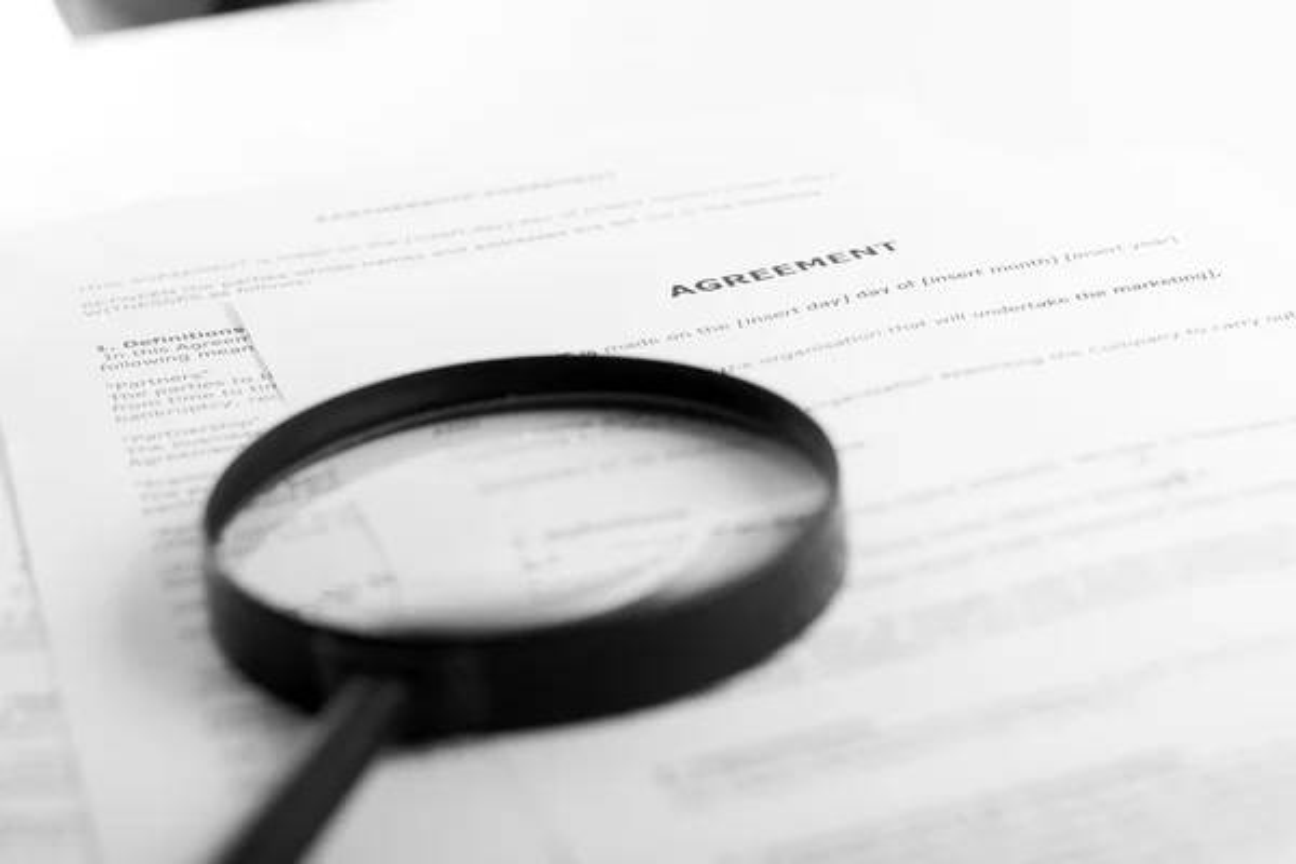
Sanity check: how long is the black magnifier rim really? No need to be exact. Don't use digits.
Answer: Eight centimetres.
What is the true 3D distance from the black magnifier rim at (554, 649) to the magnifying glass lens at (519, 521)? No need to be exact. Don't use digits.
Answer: Four centimetres.
